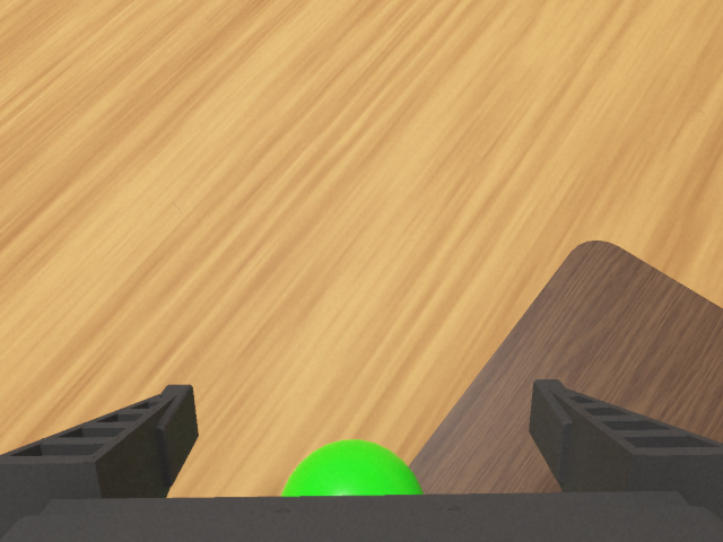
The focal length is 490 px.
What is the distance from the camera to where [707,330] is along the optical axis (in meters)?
0.23

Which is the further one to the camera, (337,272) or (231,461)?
(337,272)

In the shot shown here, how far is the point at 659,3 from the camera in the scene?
320 mm

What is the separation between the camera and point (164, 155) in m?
0.30

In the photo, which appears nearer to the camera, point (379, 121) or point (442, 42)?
point (379, 121)

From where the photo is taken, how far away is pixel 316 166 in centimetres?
28.6

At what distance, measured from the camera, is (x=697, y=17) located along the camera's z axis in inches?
12.31

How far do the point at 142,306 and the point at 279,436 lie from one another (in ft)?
0.33

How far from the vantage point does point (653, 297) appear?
23.9cm

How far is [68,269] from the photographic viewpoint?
26.9 centimetres

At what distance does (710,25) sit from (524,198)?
181mm

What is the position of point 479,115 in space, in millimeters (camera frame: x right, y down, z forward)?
(71, -93, 293)

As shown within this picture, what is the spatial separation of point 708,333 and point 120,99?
363 millimetres

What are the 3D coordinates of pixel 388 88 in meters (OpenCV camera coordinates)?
(0.017, -0.115, 0.307)

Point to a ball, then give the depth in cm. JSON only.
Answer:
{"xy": [351, 472], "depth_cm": 16.8}

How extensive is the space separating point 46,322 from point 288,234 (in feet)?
0.44

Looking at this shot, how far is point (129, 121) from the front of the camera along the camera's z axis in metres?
0.31

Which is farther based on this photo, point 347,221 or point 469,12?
point 469,12
